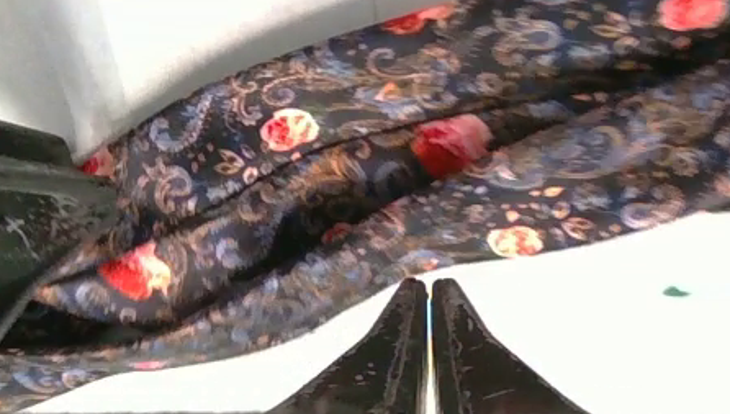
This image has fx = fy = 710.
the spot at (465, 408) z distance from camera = 7.7 centimeters
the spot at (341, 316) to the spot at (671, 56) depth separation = 6.4 centimeters
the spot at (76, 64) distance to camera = 17.1 centimeters
